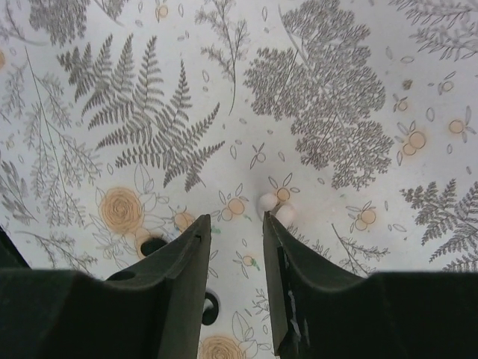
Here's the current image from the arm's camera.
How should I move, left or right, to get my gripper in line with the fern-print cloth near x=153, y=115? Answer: left
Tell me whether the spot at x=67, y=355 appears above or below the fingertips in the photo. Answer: below
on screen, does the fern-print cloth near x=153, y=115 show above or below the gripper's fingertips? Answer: above
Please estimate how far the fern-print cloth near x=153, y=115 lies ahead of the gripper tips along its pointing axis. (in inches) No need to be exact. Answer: 4
